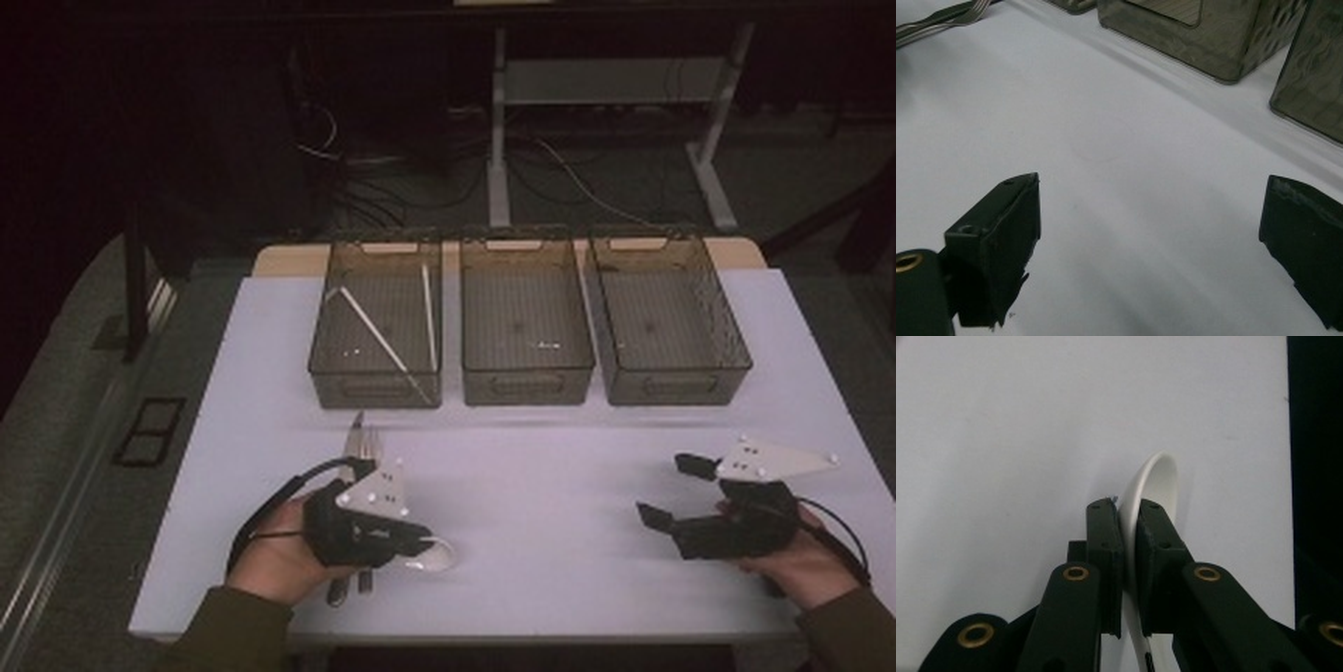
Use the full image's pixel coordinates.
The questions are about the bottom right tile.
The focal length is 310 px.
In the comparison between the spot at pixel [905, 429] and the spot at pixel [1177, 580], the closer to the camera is the spot at pixel [1177, 580].
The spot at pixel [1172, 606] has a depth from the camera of 3 in.
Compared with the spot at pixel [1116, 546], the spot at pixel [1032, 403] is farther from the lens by 3 in.
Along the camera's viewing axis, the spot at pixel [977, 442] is 6 in out.
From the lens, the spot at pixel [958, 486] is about 6 in away.
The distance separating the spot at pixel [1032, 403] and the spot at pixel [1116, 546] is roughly 5 in.
